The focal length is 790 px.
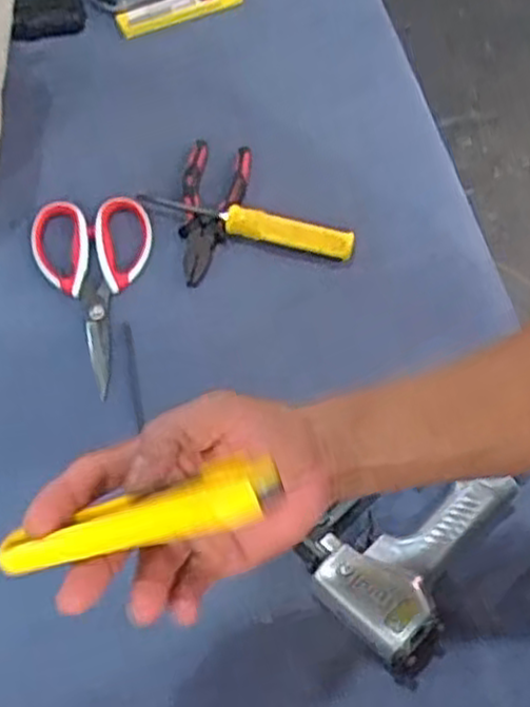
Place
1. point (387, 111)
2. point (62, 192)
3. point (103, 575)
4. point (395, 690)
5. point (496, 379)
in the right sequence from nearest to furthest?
point (103, 575), point (496, 379), point (395, 690), point (62, 192), point (387, 111)

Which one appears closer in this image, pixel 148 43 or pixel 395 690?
pixel 395 690

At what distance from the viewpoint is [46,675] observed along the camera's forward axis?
1.779 feet

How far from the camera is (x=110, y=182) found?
776 mm

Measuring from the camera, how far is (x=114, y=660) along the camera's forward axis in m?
0.542

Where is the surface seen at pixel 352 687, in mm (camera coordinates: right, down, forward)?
(63, 239, 543)

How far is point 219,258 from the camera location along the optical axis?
708 millimetres

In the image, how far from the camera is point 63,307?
697 mm

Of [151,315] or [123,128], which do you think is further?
[123,128]

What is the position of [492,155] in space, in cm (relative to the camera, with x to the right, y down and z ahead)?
(48.2, -41.3, 173.8)

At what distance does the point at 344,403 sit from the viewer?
0.406 meters

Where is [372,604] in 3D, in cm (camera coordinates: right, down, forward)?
(7.4, 17.3, 52.9)

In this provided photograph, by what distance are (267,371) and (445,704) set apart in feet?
0.998

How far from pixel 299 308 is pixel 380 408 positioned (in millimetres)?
290

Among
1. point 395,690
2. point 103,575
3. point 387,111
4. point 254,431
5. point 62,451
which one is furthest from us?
point 387,111

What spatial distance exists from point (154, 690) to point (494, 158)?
1472mm

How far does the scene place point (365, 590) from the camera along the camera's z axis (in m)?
0.536

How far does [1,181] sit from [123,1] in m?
0.244

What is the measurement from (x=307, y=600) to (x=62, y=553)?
28.3 centimetres

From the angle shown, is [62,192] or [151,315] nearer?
[151,315]

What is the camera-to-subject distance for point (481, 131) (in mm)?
1736

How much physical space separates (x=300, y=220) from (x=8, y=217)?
255 mm

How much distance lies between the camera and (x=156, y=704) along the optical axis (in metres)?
0.527
